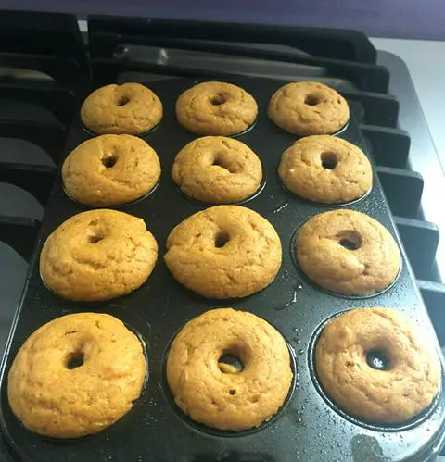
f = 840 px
[request] Where along the depth axis is the spot at pixel (34,386), counting from the camera (cm)?
[reply] 44.3 centimetres
[request] Compute the depth of the baked donut at (76,376) in camera coordinates. In cm, please.
[reply] 44.7 centimetres
[request] How much distance separates the camera from the spot at pixel (62,271) (cm)?
[reply] 49.3 centimetres
[request] What is the depth value of the spot at pixel (55,250) (cm)?
[reply] 50.2 centimetres
[request] Need depth of the spot at pixel (103,300) from the camera. In cm, please.
[reply] 49.4 centimetres
[request] How far does the spot at pixel (55,250) sit from the baked donut at (76,376) (cm)?
[reply] 8.9 centimetres
